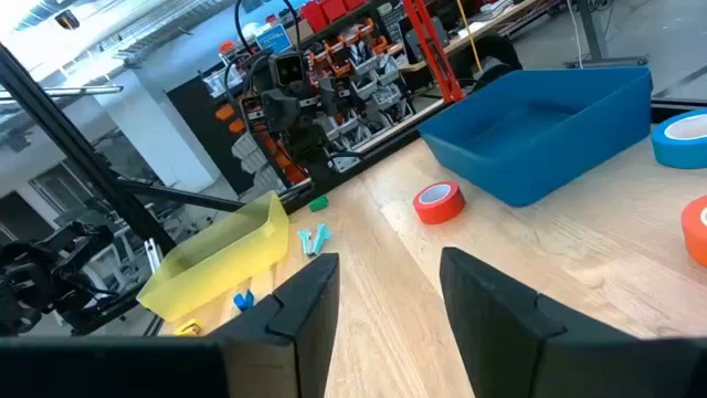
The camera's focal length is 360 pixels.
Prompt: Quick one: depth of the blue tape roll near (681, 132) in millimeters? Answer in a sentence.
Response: The blue tape roll near (681, 132) appears at a camera distance of 322 mm.

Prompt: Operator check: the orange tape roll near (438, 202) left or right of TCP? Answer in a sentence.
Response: The orange tape roll near (438, 202) lies to the gripper's right.

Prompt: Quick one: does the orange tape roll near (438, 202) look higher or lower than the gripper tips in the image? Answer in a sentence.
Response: The orange tape roll near (438, 202) is higher in the image.

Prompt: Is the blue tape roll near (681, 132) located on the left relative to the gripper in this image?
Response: No.

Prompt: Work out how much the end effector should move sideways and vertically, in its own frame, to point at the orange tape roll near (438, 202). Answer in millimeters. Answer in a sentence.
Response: In the gripper's frame, pointing the fingers straight at the orange tape roll near (438, 202) calls for a shift of 89 mm to the right and 99 mm down.

